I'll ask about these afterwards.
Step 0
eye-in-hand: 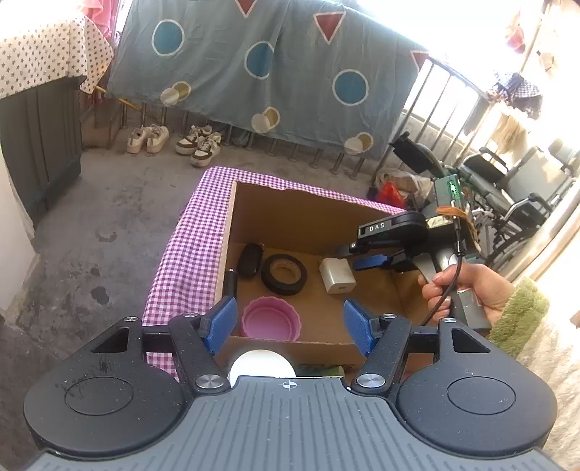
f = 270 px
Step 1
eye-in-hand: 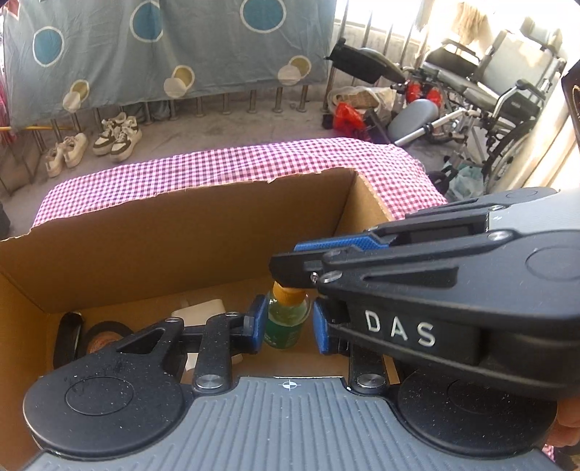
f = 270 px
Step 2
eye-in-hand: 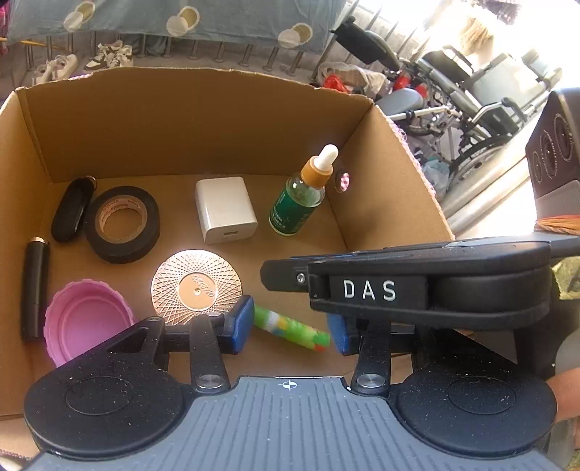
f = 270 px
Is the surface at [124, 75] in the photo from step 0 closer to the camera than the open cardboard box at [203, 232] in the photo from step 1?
Nope
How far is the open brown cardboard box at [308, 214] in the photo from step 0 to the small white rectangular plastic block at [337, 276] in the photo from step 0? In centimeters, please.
9.6 cm
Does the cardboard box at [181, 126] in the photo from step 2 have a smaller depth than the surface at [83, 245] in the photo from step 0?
Yep
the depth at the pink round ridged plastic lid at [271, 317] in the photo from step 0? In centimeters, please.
31.8 cm
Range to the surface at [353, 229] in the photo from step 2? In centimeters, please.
27.5 cm
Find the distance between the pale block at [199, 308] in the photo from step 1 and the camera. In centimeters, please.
18.6 cm
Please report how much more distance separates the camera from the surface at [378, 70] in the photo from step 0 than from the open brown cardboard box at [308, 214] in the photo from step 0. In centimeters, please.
83.9 cm
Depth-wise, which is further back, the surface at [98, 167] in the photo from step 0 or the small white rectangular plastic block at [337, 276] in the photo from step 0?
The surface at [98, 167] in the photo from step 0
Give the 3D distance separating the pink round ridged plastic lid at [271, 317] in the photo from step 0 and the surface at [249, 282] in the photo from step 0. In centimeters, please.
6.0 cm
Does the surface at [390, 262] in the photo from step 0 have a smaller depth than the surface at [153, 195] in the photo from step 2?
Nope
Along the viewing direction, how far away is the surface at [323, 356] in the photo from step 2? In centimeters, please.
21.2 cm
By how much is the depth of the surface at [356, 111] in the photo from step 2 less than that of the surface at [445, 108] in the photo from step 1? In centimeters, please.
86.1 cm
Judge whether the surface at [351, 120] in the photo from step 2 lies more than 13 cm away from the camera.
Yep
